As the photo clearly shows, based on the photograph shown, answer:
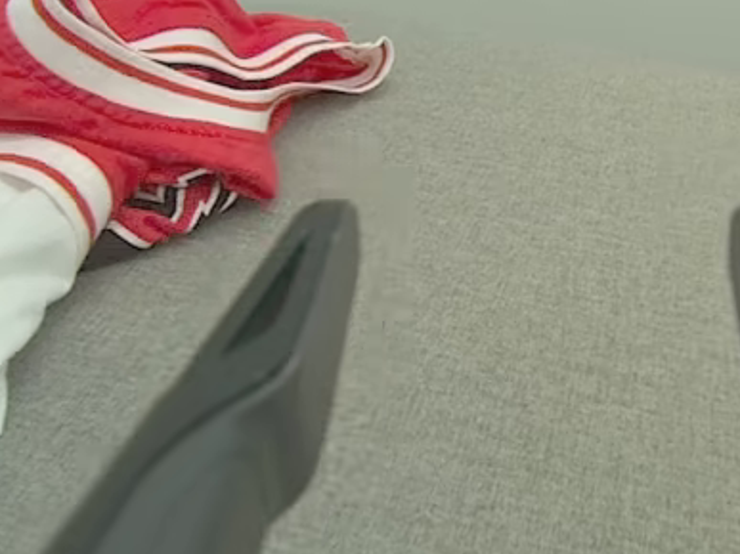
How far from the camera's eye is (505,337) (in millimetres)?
289

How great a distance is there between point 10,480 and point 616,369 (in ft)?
0.55

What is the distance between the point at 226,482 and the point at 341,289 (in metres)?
0.03

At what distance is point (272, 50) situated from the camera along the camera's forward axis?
39.6cm

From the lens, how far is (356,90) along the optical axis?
416 mm

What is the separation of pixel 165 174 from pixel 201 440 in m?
0.25

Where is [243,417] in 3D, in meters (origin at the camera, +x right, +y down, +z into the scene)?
(-0.010, 0.011, 0.080)

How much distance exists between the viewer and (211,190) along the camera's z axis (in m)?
0.33

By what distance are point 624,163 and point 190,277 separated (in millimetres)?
179

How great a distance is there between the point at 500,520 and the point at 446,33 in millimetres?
319

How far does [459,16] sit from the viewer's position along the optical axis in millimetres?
820

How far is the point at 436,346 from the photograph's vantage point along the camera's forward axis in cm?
28.7

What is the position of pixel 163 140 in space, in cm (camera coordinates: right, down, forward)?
(-6.6, -4.5, 31.1)

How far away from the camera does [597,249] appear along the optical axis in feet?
1.07

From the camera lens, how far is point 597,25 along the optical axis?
2.568 ft

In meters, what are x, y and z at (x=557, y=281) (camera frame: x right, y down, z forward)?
(0.063, 0.001, 0.310)

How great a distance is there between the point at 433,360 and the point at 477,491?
49mm

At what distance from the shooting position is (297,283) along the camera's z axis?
0.09 meters
